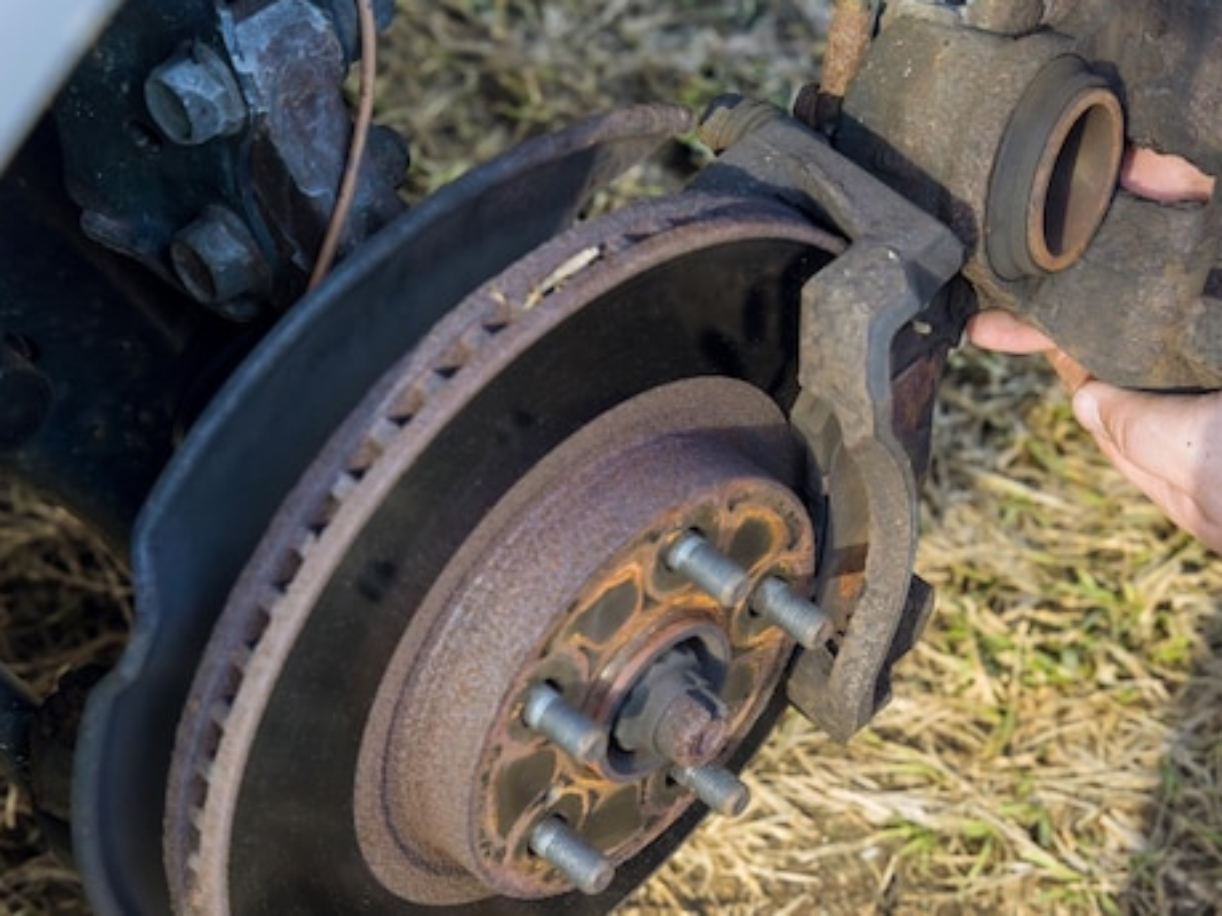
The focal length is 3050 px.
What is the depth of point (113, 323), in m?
1.048
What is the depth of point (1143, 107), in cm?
108.7
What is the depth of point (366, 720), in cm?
92.6
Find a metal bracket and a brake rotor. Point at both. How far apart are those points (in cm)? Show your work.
Metal bracket: pixel (855, 395), depth: about 94.9 cm
Brake rotor: pixel (523, 589), depth: about 91.4 cm
Gap in the image plane: about 11.6 cm
Depth gap = 94.9 - 91.4 = 3.5 cm
Distance = sqrt(gap in the image plane^2 + depth gap^2) = sqrt(11.6^2 + 3.5^2) = 12.1 cm
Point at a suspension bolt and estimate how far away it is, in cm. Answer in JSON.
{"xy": [195, 97], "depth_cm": 92.9}
